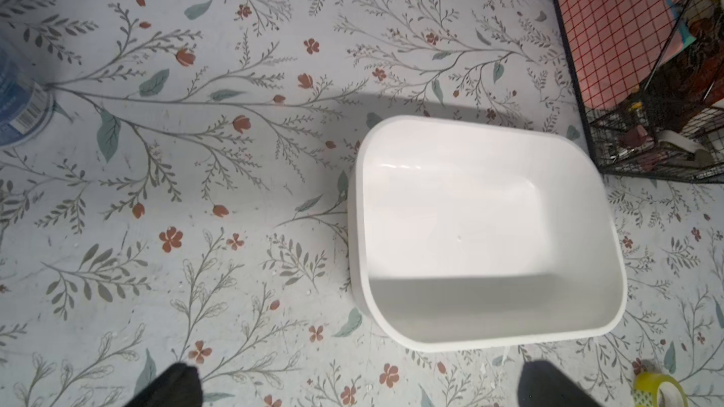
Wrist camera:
Operator: How far are the fingers' ends from the yellow roll at [657, 394] (centimetres)? A rough figure will do.
Robot: 43 cm
